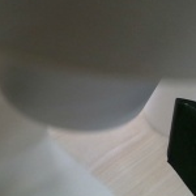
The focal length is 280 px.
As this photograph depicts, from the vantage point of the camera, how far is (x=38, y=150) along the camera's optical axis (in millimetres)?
219

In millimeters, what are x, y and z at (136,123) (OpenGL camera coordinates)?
(35, -24, -283)

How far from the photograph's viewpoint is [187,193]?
0.786 ft

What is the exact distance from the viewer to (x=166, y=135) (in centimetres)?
28.1

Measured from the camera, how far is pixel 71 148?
245 mm

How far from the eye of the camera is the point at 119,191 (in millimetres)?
226

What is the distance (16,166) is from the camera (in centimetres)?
20.4

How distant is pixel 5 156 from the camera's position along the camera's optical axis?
200 millimetres

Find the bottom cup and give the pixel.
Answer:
[72, 94]

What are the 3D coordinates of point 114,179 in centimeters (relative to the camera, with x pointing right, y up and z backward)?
(1.2, -6.5, -23.2)

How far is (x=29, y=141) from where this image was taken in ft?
0.710
